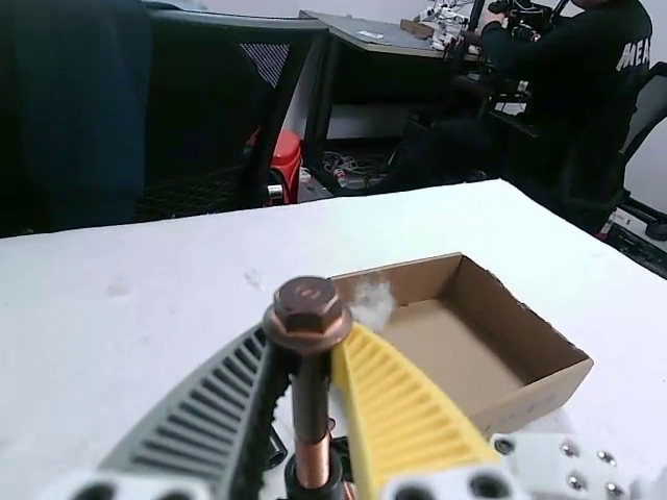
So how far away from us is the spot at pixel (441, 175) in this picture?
The spot at pixel (441, 175) sits about 2191 mm away.

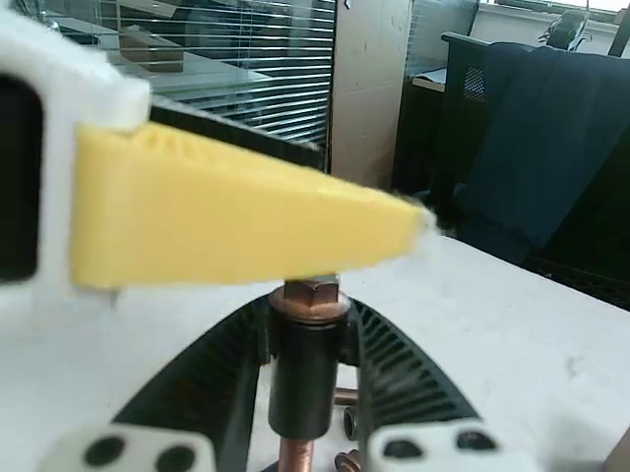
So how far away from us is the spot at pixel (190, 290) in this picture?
The spot at pixel (190, 290) sits about 347 mm away.

